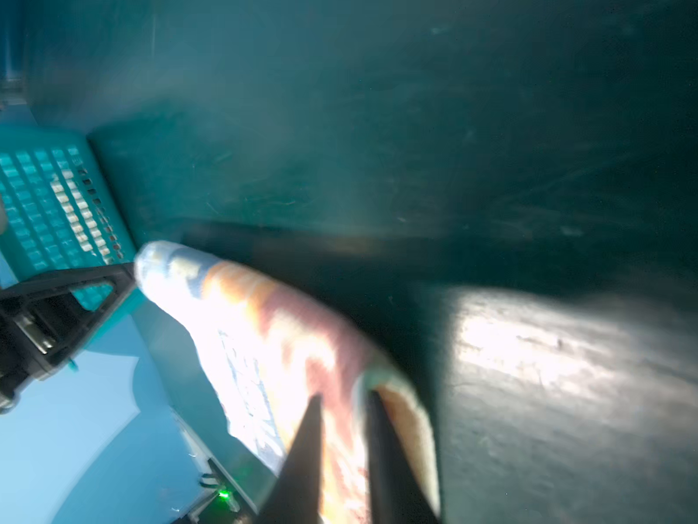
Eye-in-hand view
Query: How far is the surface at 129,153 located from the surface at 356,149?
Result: Approximately 0.25m
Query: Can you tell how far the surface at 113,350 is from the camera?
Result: Approximately 0.66m
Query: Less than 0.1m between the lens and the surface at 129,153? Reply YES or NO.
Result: NO
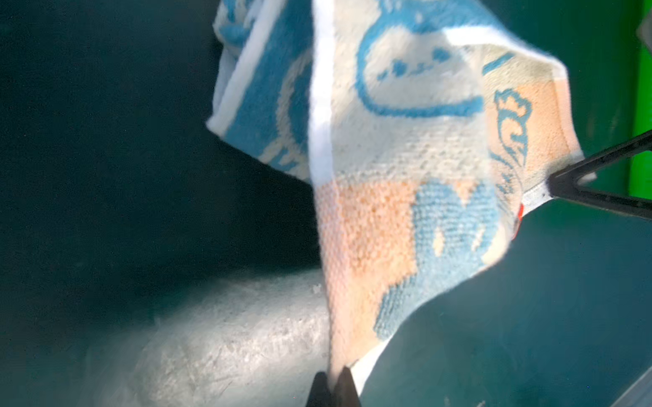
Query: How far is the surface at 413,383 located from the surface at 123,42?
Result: Approximately 0.23m
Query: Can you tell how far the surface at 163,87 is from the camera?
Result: Approximately 0.11m
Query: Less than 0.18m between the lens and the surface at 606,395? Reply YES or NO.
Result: NO
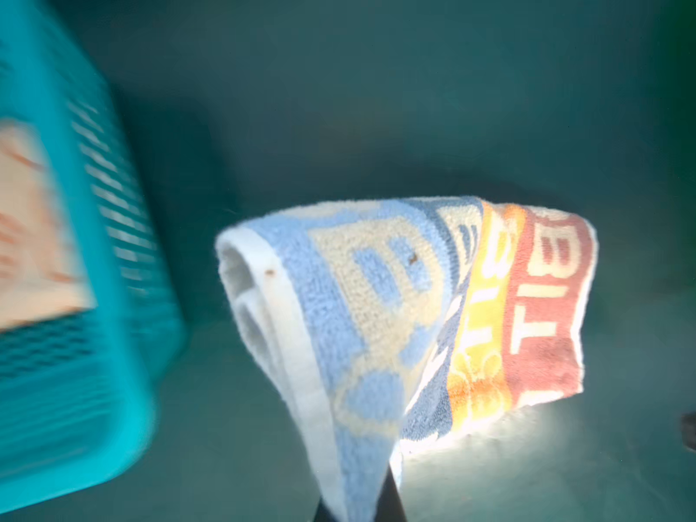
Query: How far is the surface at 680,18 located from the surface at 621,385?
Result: Approximately 0.26m
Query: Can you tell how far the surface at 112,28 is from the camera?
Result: Approximately 0.22m
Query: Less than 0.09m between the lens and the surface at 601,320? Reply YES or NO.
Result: NO
